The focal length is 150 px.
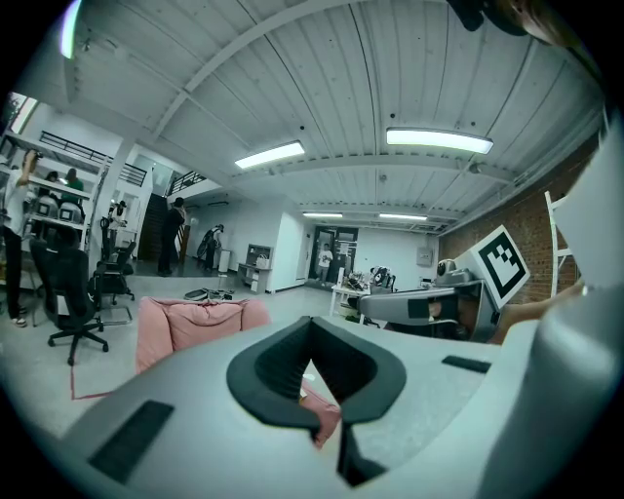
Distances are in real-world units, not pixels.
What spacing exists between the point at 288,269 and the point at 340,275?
2.46 meters

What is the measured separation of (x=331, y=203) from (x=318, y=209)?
45.9cm

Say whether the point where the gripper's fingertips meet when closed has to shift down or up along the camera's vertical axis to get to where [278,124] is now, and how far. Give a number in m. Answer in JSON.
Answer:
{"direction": "up", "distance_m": 1.760}

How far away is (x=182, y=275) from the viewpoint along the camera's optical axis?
9.075 feet

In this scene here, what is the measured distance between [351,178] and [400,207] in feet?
5.95

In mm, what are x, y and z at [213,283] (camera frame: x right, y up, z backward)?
(-2422, -917, -3283)

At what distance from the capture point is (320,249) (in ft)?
17.65

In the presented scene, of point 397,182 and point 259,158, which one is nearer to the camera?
point 259,158

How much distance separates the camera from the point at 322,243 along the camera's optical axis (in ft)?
17.65

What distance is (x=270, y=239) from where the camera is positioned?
4.06m

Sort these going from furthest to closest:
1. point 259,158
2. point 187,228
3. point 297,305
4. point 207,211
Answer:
1. point 207,211
2. point 187,228
3. point 297,305
4. point 259,158

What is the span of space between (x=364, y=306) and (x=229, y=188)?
14.130ft

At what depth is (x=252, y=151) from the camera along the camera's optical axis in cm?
231.5

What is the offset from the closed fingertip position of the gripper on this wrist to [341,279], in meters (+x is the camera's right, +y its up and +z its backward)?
(0.523, -0.476, -2.233)

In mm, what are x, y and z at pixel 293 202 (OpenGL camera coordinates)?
(-483, 1418, -4543)

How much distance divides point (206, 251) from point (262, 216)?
2.10 m

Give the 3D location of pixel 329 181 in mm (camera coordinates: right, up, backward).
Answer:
(444, 1459, -3121)

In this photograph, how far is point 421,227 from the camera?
4314 mm

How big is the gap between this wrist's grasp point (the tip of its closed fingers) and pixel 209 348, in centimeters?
7.9

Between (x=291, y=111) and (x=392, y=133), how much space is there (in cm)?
123.8

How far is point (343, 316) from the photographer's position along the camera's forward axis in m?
3.02

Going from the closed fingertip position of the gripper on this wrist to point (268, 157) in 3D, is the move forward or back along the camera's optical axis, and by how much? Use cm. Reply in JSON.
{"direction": "forward", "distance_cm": 174.4}

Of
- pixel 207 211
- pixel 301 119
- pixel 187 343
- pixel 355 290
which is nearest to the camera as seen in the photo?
pixel 187 343

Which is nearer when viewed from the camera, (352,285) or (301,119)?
(301,119)

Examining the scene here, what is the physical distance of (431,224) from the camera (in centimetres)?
385.9

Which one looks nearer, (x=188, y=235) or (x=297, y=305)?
(x=297, y=305)

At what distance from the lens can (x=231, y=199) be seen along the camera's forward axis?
4.56 m
